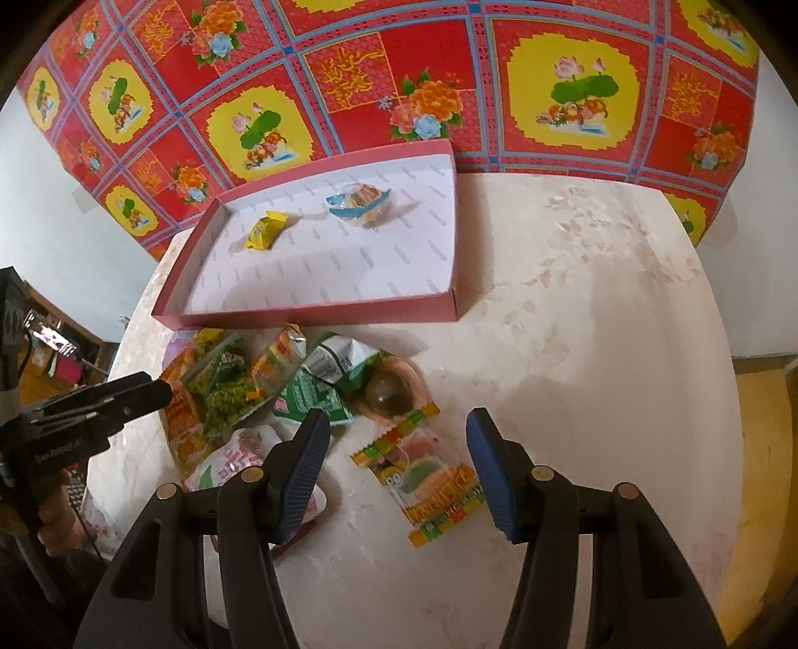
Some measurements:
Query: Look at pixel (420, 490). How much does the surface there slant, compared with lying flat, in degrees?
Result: 7
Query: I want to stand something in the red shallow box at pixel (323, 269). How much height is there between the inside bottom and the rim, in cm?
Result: 3
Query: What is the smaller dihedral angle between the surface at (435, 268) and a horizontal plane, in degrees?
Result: 2
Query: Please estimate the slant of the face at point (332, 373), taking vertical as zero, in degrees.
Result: 40
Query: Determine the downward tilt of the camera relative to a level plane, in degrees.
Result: 57
